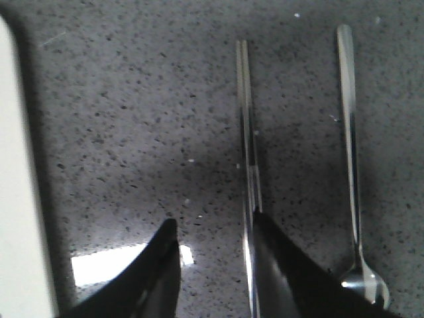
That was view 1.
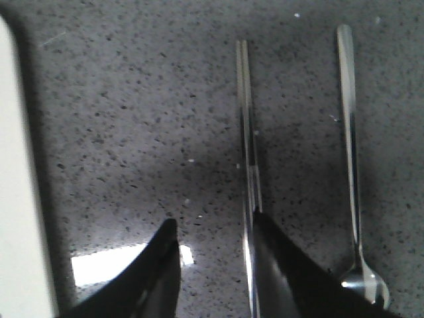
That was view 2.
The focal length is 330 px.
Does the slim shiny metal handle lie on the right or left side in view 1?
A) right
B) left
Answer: A)
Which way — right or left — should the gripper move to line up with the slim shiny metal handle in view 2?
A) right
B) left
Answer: A)
